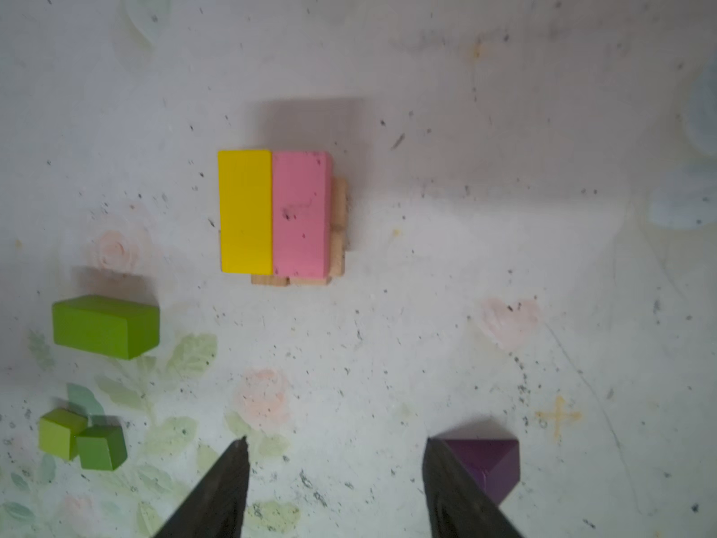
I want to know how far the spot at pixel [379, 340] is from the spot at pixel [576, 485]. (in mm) 155 mm
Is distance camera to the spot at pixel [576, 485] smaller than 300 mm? Yes
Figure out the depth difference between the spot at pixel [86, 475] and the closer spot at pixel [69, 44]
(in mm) 41 mm
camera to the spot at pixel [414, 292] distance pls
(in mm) 197 mm
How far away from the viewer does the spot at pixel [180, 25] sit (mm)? 193 mm
